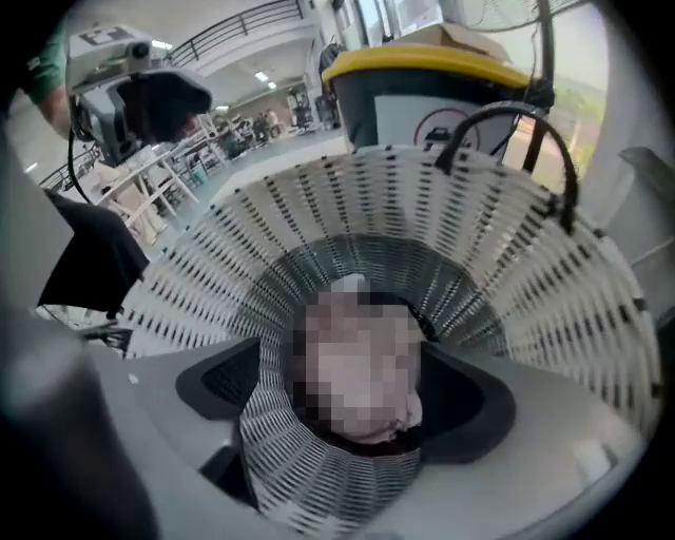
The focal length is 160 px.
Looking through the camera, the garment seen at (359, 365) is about 26.7 cm away.
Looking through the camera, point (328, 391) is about 25.4 cm away.
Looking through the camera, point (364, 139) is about 24.1 cm away.
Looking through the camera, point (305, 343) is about 31.1 cm away.
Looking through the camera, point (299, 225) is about 25.7 cm away.
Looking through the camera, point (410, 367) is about 25.9 cm away.
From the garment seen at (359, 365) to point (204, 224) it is 34.2 cm.
